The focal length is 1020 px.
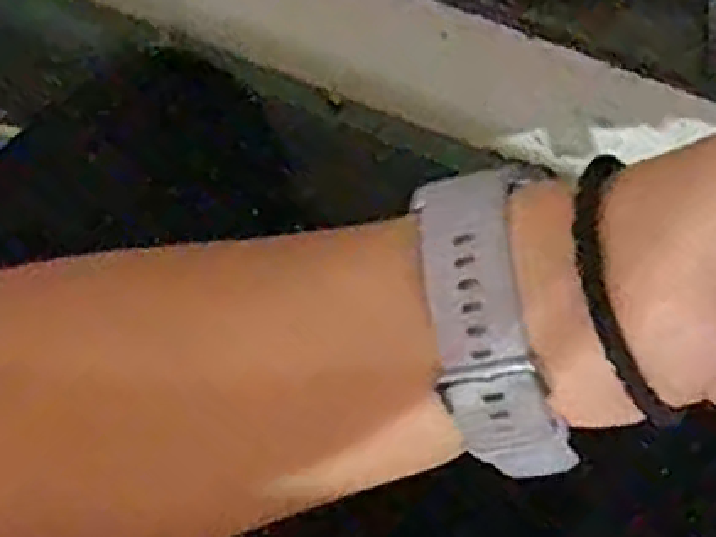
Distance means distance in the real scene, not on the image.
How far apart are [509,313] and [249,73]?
375 mm

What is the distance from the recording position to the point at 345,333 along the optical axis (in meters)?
0.243

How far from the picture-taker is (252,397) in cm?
25.3

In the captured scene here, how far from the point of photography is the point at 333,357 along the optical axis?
0.244 meters

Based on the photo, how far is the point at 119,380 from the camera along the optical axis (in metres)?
0.266

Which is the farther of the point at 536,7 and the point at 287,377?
the point at 536,7

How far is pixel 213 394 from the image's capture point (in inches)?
10.15

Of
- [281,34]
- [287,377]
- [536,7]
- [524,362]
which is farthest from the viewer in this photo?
[281,34]

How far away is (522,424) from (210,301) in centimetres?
8.5

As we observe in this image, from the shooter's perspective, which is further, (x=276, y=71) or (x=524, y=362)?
(x=276, y=71)

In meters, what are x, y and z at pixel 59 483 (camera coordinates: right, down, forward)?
(-0.077, 0.056, 0.270)

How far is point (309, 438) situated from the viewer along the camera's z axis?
0.245 meters

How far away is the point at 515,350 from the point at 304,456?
0.060m

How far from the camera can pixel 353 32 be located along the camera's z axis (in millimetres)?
544

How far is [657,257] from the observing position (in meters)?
0.203

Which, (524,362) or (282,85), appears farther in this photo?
(282,85)

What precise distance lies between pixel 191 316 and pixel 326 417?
45 mm

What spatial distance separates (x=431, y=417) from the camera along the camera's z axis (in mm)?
235

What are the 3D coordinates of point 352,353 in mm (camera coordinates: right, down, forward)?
(-1, 20, 242)

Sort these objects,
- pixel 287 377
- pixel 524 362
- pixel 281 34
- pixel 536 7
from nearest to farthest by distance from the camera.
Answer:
pixel 524 362 < pixel 287 377 < pixel 536 7 < pixel 281 34

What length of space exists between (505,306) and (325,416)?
0.174 feet

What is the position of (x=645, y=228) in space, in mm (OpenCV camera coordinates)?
(58, -8, 204)

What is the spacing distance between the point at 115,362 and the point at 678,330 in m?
0.141
